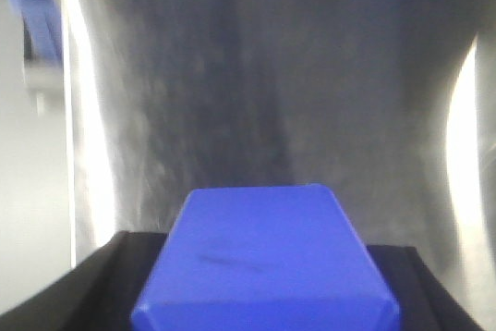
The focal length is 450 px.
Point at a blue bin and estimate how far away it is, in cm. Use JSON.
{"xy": [265, 304], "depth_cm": 7.2}
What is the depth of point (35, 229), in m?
1.048
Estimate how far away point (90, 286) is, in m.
0.088
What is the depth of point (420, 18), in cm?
35.1
